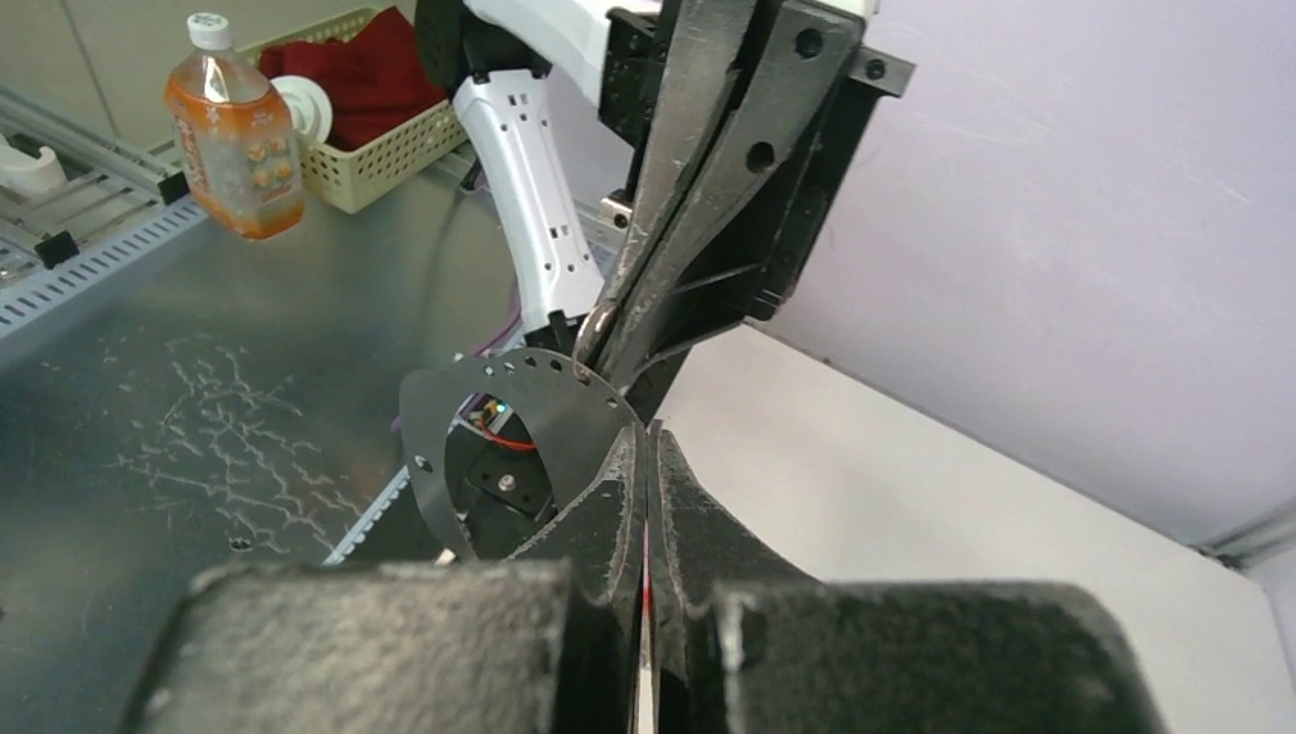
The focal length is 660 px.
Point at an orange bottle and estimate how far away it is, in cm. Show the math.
Position in the image: (236, 136)
Opposite edges: (178, 141), (288, 110)
Span in pixels = √((288 - 178)² + (141 - 110)²) = 114 px
Real span ≈ 10.1 cm
Depth = focal length · real span / span in pixels = 660 · 10.1 / 114 = 58.5 cm
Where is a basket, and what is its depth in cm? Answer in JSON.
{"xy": [353, 176], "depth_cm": 68.5}
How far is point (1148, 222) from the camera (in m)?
0.607
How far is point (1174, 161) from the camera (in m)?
0.568
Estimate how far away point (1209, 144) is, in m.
0.551
